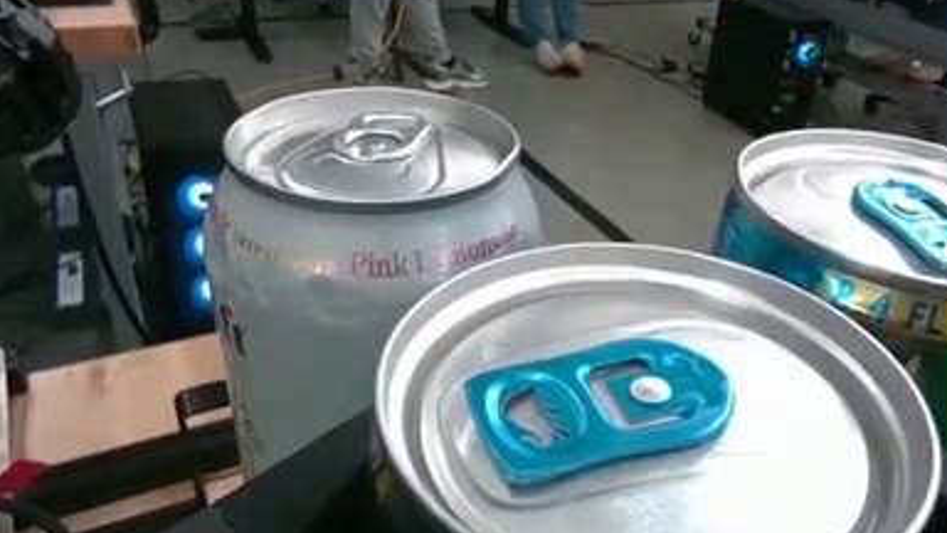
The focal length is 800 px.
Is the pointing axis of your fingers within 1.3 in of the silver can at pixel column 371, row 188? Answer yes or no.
No
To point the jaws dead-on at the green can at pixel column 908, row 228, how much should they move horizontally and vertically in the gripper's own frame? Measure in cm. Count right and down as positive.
(4.0, -2.6)
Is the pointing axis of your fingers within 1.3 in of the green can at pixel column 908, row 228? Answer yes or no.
No
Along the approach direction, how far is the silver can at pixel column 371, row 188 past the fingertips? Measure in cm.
3.7
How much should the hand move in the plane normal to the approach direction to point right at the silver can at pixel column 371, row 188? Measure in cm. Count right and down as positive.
(-4.0, -2.6)
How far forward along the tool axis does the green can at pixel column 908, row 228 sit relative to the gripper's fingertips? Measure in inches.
0.5
